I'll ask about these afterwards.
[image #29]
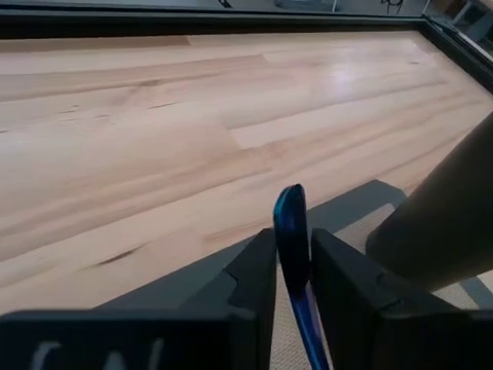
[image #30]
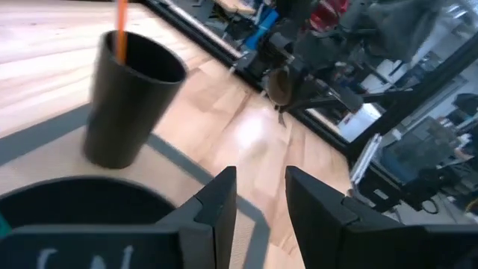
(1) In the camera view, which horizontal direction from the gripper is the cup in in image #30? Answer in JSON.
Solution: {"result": "left"}
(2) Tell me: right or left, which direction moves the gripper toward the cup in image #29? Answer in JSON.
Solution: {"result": "right"}
